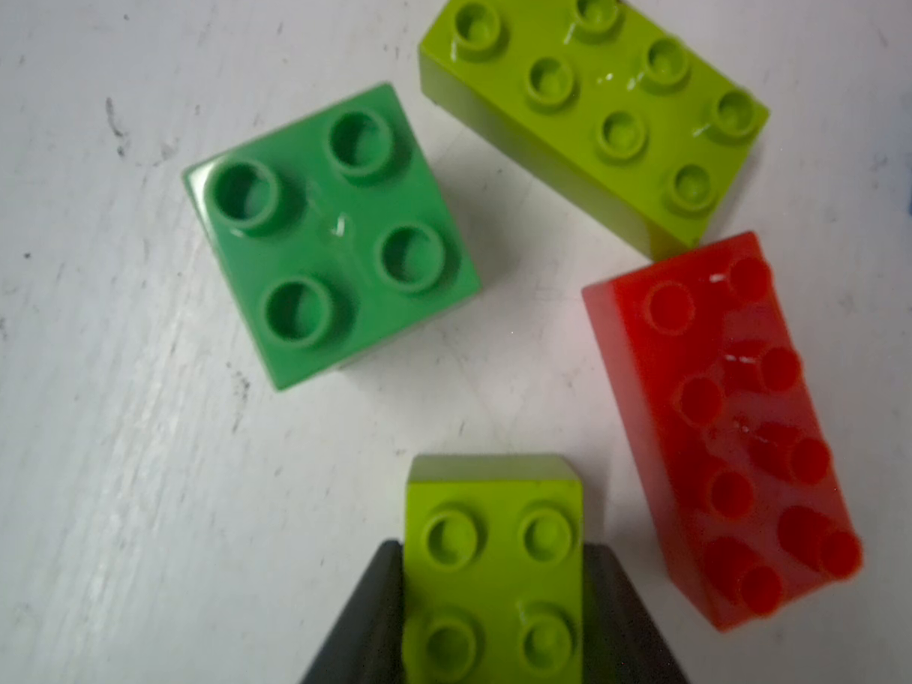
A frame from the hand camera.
Query: Would the green square brick located at x=325, y=219 be narrow enough to fit between fingers spread 2.4 inches apart? (Y/N)
Result: Y
Query: For the wide green brick located at x=590, y=94 to reach the green square brick located at x=325, y=219, which vertical direction in the image does it need to move?
Result: down
Query: Seen from the wrist camera, is moving the green square brick located at x=325, y=219 toward the wide green brick located at x=590, y=94 a move to the right or to the left?
Result: right
